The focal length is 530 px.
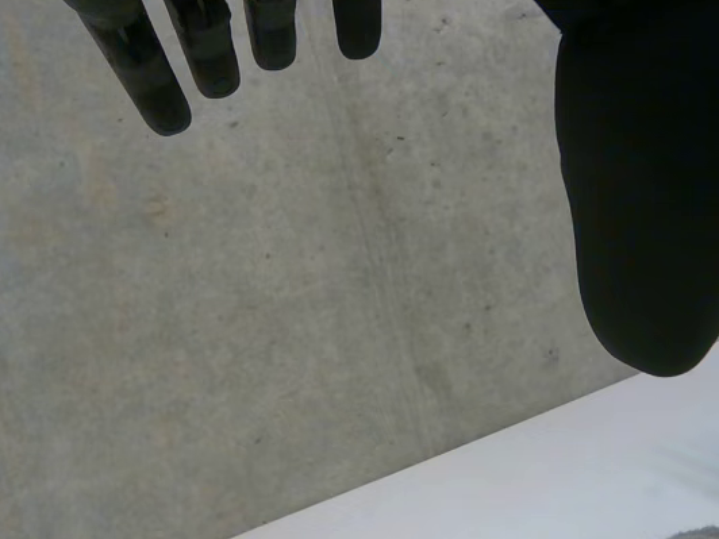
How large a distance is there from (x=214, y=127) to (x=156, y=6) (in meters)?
0.158

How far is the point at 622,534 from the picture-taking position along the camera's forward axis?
0.442 metres

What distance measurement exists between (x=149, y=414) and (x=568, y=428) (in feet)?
1.701

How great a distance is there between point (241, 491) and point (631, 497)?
0.438 metres

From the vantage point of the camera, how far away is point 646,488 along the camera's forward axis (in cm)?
49.6

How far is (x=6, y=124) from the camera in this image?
608mm

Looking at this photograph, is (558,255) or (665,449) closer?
(665,449)

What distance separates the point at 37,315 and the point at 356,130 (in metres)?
0.442

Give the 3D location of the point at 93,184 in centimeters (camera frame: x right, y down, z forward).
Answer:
(-31.2, -10.0, 62.8)

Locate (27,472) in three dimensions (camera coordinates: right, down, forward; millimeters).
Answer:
(-372, 227, 609)

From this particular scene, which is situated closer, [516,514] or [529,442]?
[516,514]

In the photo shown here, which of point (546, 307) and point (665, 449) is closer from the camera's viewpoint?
point (665, 449)

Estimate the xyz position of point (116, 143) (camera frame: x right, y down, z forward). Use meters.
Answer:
(-0.288, -0.150, 0.634)

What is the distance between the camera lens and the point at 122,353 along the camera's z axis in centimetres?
63.3

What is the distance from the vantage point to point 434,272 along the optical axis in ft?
2.373

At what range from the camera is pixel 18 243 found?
61.0 cm

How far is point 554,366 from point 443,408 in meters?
0.180

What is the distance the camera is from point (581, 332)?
774 millimetres

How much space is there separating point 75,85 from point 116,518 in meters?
0.508

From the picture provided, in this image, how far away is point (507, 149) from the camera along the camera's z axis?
752 mm

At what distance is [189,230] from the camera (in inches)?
25.65
